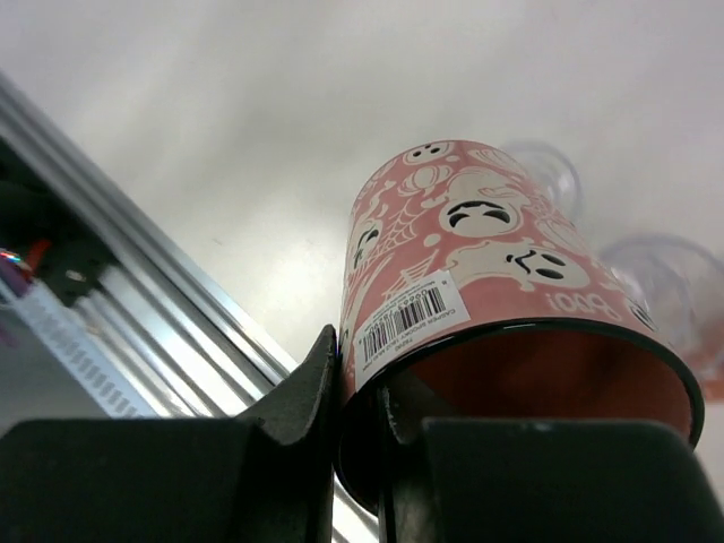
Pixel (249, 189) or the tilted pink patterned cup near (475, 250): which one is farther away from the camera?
Pixel (249, 189).

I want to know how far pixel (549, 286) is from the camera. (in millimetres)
91 millimetres, roughly.

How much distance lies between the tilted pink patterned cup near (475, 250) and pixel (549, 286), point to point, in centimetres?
Just about 1.9 centimetres.

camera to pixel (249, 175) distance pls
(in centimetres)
Roughly 38.0 centimetres from the viewpoint.

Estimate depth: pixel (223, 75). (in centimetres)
Around 38.4 centimetres.

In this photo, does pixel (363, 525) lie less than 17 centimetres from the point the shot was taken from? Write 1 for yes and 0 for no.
0

